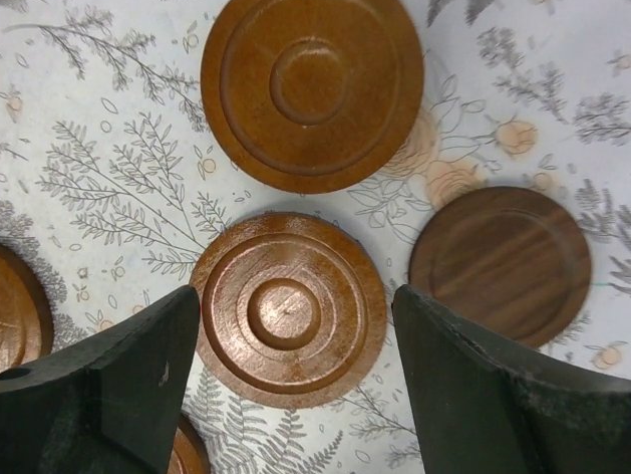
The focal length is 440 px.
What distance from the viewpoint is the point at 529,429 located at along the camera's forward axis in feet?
0.205

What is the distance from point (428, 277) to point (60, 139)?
0.710 ft

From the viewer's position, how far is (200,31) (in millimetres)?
222

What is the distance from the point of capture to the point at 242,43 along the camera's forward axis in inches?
8.36

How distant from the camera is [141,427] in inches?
3.70

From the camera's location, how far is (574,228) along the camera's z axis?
0.709 feet

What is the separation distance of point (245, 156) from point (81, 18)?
117mm

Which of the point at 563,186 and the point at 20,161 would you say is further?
the point at 20,161

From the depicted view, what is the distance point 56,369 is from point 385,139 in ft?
0.572

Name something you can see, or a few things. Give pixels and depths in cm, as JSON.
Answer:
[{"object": "coaster", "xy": [288, 309], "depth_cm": 23.9}]

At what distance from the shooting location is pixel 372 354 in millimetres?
231

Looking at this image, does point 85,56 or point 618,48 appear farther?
point 85,56

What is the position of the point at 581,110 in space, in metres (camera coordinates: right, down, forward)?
(0.128, -0.061, 0.213)

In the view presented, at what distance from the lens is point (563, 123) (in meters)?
0.215

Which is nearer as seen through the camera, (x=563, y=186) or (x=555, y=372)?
(x=555, y=372)

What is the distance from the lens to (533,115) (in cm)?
21.5

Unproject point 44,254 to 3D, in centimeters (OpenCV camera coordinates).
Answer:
(-16.2, 1.0, 25.1)

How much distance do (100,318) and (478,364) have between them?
238 mm
